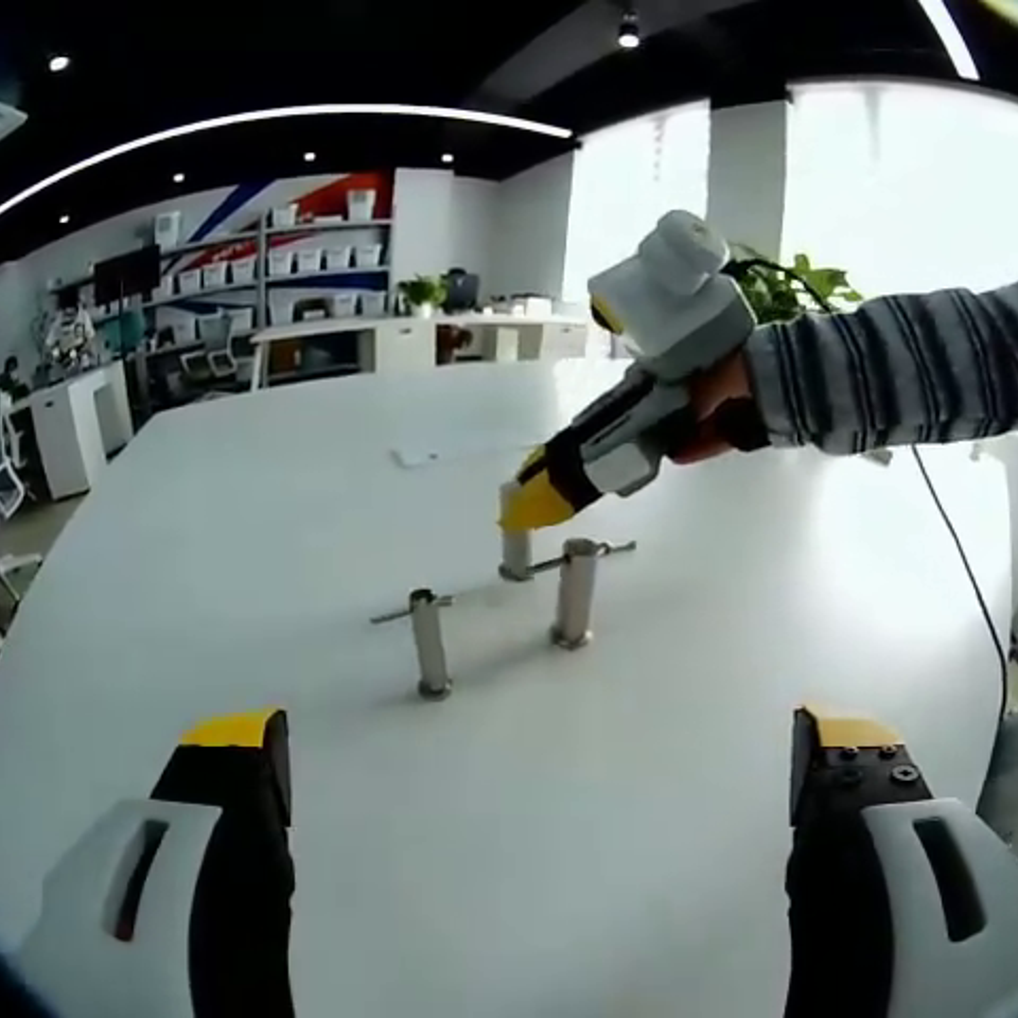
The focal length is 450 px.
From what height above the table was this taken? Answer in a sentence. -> It's 189mm up.
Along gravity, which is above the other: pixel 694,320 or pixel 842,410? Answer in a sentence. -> Pixel 694,320 is higher.
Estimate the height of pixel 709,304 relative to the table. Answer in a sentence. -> Its height is 194mm.
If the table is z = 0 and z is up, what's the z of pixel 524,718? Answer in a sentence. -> Its height is 0mm.
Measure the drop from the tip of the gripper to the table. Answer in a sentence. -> I'd estimate 82mm.
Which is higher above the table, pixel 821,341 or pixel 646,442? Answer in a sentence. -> Pixel 821,341 is higher.
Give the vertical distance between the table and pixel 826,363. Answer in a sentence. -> Its height is 179mm.
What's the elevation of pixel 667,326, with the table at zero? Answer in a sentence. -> Its height is 180mm.
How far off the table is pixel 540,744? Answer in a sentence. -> It's 0mm up.
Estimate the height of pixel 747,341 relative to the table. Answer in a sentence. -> It's 179mm up.
